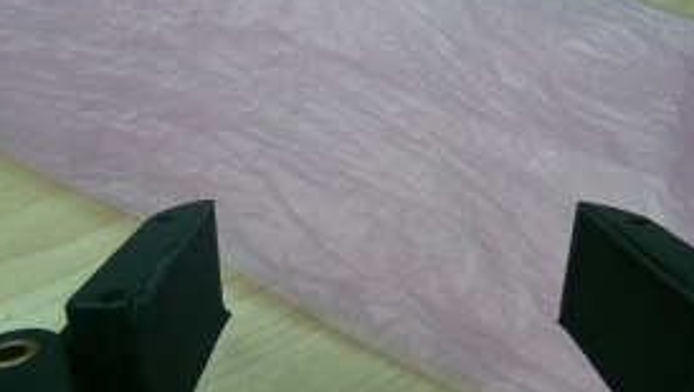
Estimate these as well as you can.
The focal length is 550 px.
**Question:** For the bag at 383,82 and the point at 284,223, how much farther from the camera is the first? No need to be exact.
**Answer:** roughly 5 cm

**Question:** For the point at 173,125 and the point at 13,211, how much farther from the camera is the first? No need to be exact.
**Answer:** roughly 3 cm

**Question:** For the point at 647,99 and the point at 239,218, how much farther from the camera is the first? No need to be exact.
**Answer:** roughly 6 cm

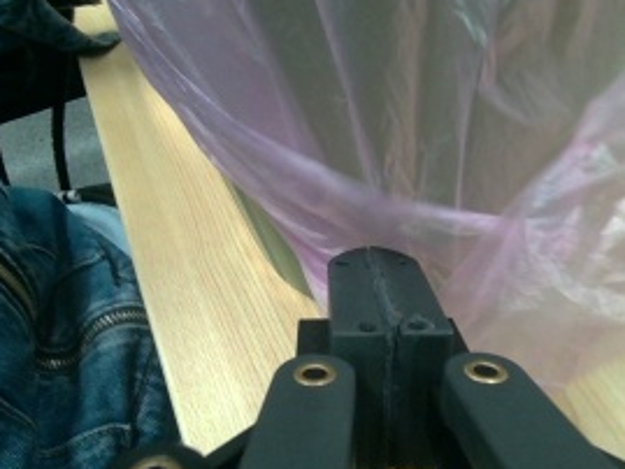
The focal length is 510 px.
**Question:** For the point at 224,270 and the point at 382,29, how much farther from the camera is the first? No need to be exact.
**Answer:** roughly 12 cm

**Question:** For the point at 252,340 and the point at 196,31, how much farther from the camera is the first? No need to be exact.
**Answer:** roughly 8 cm

